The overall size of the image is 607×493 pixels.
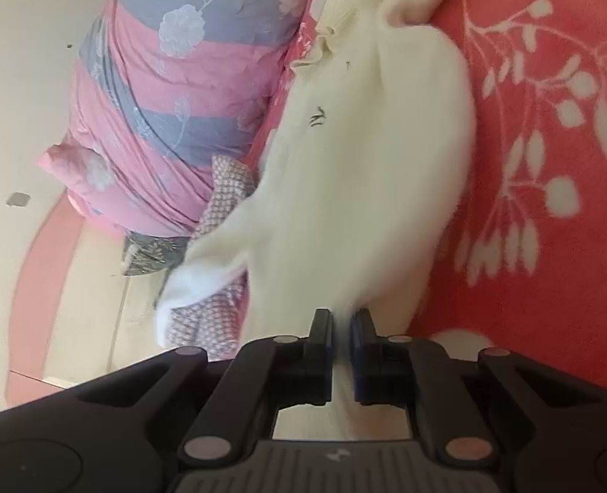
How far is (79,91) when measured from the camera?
40.12 inches

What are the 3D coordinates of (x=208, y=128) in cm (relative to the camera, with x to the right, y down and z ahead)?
(-21.4, -25.9, 95.4)

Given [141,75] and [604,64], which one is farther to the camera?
[141,75]

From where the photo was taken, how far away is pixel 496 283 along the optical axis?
0.186 m

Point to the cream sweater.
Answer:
[378, 182]

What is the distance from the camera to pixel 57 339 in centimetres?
114.0

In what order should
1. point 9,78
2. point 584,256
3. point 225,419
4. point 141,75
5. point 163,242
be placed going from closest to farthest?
point 225,419, point 584,256, point 141,75, point 163,242, point 9,78

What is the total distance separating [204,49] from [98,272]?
73.8 centimetres

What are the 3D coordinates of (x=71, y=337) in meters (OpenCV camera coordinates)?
(-0.671, 0.269, 1.149)

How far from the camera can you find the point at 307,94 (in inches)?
22.72

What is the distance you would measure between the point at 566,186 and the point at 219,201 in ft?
2.279

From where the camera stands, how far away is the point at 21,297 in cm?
116.2

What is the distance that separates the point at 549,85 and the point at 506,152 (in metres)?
0.040

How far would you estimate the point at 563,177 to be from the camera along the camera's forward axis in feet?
0.516

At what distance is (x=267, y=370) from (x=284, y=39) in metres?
0.918

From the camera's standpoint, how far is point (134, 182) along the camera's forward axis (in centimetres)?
99.5

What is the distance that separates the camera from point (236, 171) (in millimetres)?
803

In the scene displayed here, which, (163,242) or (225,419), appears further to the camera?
(163,242)
